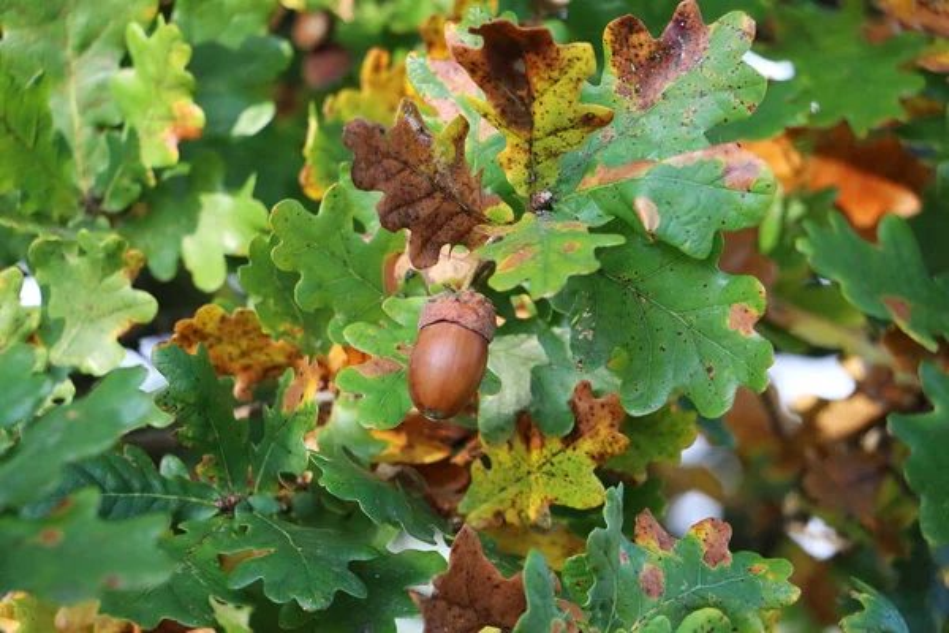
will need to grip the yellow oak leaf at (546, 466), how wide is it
2.6 centimeters.
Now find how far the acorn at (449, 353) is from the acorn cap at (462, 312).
1.2 centimeters.
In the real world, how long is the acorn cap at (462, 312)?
1.6 centimeters.
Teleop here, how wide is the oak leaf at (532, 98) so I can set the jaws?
3.7 centimeters.
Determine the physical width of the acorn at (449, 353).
1.6 centimeters.
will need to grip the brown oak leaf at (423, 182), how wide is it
2.7 centimeters.
